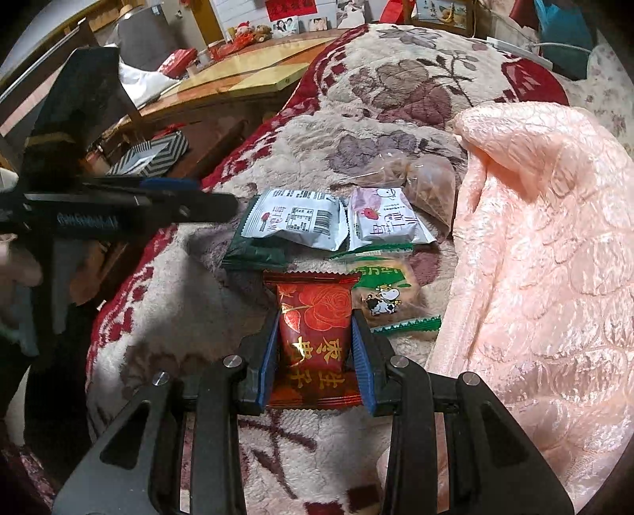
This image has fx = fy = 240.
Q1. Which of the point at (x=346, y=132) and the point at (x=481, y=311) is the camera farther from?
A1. point at (x=346, y=132)

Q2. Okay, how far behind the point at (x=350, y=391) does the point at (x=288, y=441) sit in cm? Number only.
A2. 4.1

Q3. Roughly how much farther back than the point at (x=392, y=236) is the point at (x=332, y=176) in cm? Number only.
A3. 6.4

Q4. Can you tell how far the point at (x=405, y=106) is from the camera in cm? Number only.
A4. 30.8

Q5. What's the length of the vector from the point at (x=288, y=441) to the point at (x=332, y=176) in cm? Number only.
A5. 24.4

